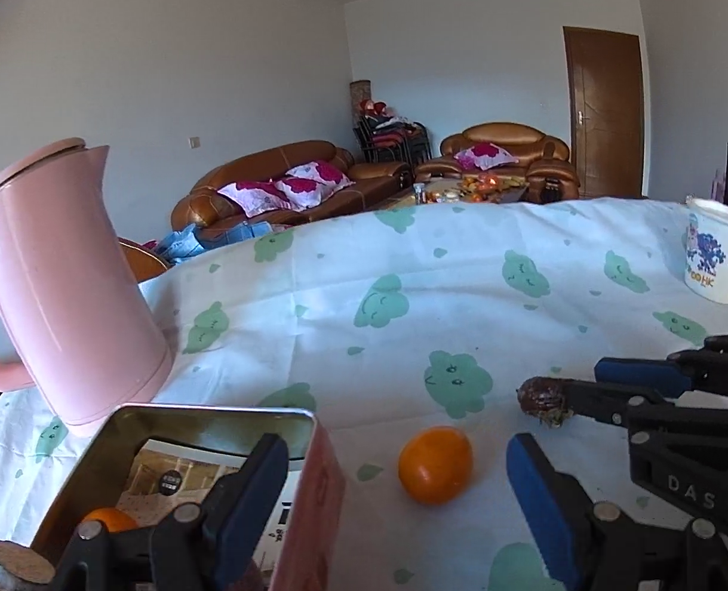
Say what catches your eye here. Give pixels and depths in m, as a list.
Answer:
- orange fruit (435, 463): 0.143 m
- brown door (606, 112): 3.031 m

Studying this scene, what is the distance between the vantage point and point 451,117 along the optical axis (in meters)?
3.852

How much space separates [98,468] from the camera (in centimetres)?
15.9

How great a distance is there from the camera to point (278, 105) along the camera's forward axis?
124.68 inches

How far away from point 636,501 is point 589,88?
4.427 metres

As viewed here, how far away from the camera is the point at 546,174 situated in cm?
285.3

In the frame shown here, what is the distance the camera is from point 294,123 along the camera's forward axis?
11.119 feet

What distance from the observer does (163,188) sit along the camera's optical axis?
2.292 metres

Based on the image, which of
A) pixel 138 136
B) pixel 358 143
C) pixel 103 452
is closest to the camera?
pixel 103 452

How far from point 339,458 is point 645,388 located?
0.159 meters

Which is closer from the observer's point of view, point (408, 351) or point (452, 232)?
point (408, 351)

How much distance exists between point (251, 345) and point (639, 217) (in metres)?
0.459

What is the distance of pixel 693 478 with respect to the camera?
60mm

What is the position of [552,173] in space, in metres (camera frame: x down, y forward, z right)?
(-1.149, 2.836, 1.645)

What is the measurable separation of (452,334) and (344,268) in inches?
5.18

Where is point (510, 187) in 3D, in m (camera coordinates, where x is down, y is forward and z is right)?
(-0.702, 2.100, 0.901)

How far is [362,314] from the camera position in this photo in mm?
323

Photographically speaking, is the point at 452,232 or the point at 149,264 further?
the point at 149,264
